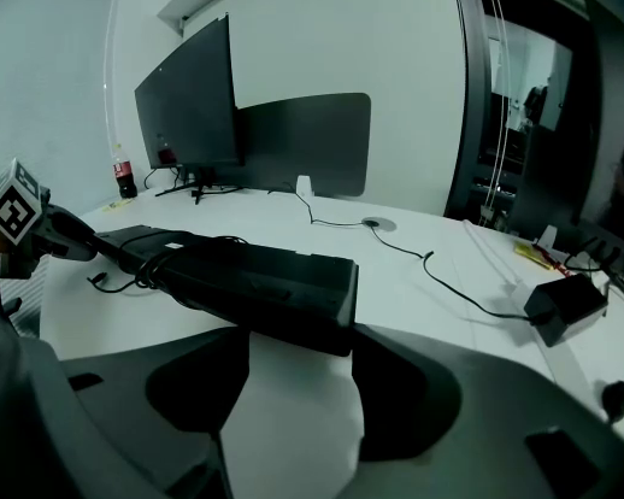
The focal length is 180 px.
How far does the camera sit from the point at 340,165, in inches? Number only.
16.1
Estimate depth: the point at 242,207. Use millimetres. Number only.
416
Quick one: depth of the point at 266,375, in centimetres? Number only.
11.7
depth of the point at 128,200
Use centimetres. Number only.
54.2
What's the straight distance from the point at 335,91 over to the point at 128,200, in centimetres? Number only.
91.9
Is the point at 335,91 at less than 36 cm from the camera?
No.
